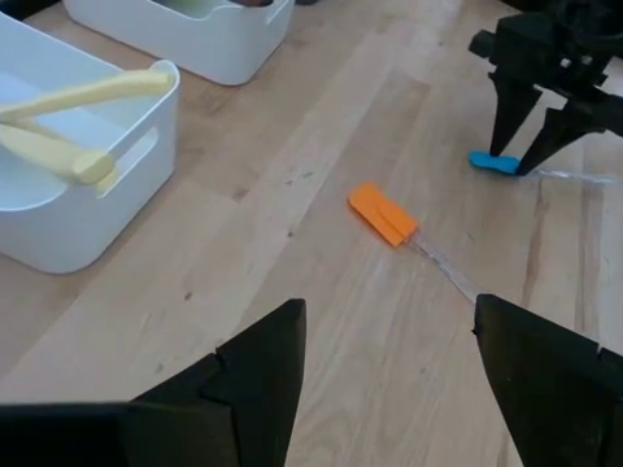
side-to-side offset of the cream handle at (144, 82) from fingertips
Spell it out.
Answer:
left thirteen centimetres
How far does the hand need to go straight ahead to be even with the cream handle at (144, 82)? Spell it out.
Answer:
seventeen centimetres
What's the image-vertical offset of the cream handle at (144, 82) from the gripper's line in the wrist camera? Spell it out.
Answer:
up six centimetres
